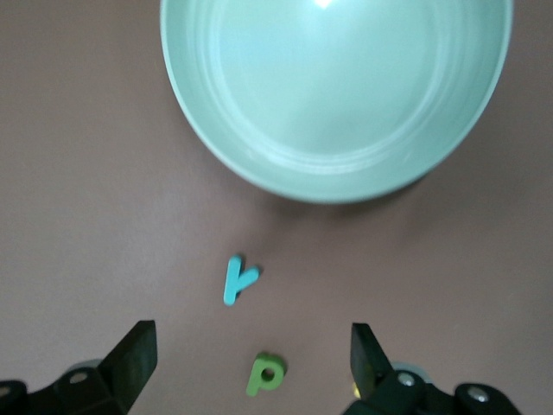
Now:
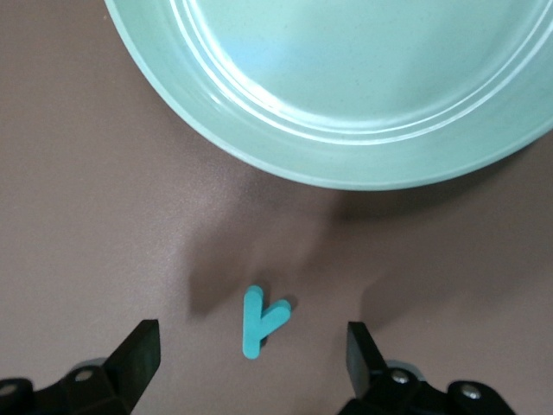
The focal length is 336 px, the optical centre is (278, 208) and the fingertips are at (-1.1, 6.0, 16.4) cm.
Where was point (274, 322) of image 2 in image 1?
[247, 281]
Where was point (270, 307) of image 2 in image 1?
[245, 270]
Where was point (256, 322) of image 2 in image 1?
[234, 280]
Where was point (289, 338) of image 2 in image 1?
[256, 293]
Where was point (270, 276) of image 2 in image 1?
[247, 249]
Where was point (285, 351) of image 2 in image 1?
[253, 302]
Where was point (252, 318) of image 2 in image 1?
[232, 277]
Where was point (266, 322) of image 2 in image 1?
[241, 281]
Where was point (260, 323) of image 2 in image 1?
[237, 281]
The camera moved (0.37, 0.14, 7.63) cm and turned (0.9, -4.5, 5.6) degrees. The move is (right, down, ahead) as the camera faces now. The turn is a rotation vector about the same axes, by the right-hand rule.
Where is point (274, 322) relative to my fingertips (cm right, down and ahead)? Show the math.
In image 1: (247, 281)
Lens distortion: small
With the camera's turn undone = (247, 281) rotated by (-0.9, 4.5, -5.6) degrees = (281, 288)
Parallax in y = 288 - 322 = -34 px
Pixels from centre = 288 - 208 = 80 px
Depth = (focal length · move down - pixels from centre · move ahead) / parallax = (336 · 0.14 - 80 · 7.63) / (-34) = (47.04 - 610.4) / (-34) = -563.36 / (-34) = 16.6 cm
Right of the camera = (x - centre x) · depth / focal length = (274 - 278) · 16.6 / 336 = -0.2 cm
Down from the camera = (y - centre y) · depth / focal length = (322 - 208) · 16.6 / 336 = 5.6 cm
From the fingertips = (right, down, depth) - fingertips = (-0.2, 5.6, 16.6) - (-1.1, 6.0, 16.4) = (0.9, -0.4, 0.2) cm
Between the fingers? yes
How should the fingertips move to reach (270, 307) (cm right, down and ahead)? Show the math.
In image 1: (245, 270)
Lens distortion: small
With the camera's turn undone = (245, 270) rotated by (-0.9, 4.5, -5.6) degrees = (278, 277)
Parallax in y = 277 - 307 = -30 px
Pixels from centre = 277 - 208 = 69 px
Depth = (focal length · move down - pixels from centre · move ahead) / parallax = (336 · 0.14 - 69 · 7.63) / (-30) = (47.04 - 526.47) / (-30) = -479.43 / (-30) = 16.0 cm
Right of the camera = (x - centre x) · depth / focal length = (270 - 278) · 16.0 / 336 = -0.4 cm
Down from the camera = (y - centre y) · depth / focal length = (307 - 208) · 16.0 / 336 = 4.7 cm
From the fingertips = (right, down, depth) - fingertips = (-0.4, 4.7, 16.0) - (-1.1, 6.0, 16.4) = (0.7, -1.3, -0.4) cm
Between the fingers? maybe
